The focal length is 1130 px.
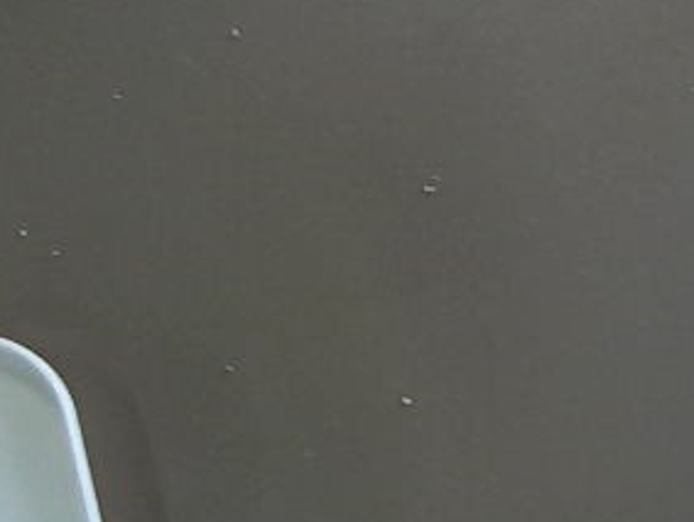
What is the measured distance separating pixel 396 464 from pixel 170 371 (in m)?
0.075

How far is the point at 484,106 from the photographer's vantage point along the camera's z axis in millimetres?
353

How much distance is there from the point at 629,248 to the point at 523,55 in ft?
0.228

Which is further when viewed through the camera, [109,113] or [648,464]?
[109,113]

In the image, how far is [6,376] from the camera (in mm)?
351

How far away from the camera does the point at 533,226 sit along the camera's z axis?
348 millimetres

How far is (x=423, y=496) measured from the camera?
13.57 inches

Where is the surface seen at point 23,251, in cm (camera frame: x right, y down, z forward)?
(-9.9, -0.3, 36.5)

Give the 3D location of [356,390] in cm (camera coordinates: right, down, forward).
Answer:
(0.3, 4.0, 34.9)

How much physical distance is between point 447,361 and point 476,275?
0.092ft

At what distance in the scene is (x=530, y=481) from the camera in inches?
13.46

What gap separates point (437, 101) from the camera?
1.164 ft

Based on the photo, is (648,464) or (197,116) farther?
(197,116)

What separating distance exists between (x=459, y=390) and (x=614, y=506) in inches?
2.32

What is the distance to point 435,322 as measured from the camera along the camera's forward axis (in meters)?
0.349

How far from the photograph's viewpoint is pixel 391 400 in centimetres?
34.8

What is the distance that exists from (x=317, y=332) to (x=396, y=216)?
0.043 m

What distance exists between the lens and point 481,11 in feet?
1.170

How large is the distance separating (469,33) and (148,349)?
14.0 cm

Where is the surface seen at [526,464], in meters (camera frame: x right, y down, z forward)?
(0.055, 0.062, 0.342)
